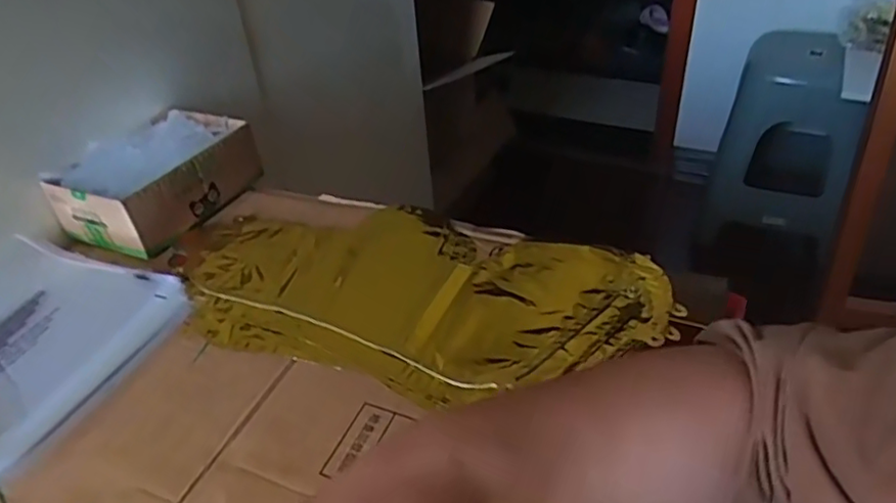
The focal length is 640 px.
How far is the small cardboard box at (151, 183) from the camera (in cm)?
69.3
